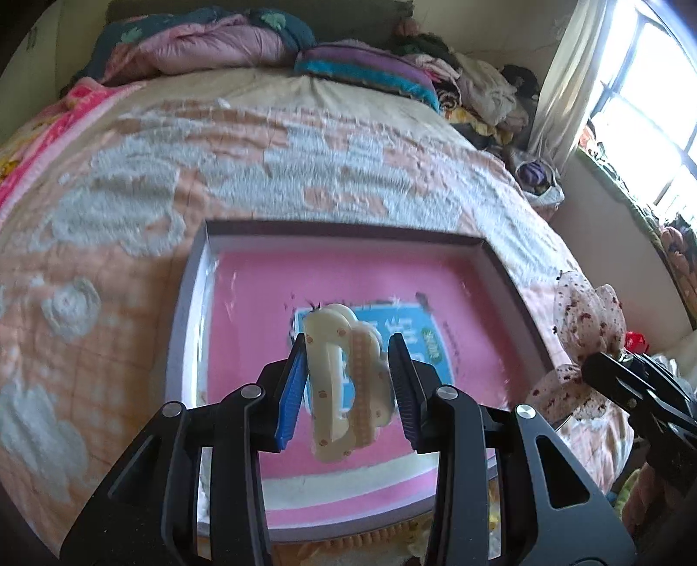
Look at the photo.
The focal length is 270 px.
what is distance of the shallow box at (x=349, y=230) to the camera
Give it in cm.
24.5 centimetres

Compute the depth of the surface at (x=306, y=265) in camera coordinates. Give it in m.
0.239 metres

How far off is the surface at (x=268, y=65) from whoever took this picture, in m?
0.808 metres

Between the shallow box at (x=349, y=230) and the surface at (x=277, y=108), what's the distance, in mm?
408 millimetres

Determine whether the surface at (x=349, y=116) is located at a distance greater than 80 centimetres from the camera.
nope

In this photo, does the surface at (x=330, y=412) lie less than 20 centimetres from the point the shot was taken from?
yep

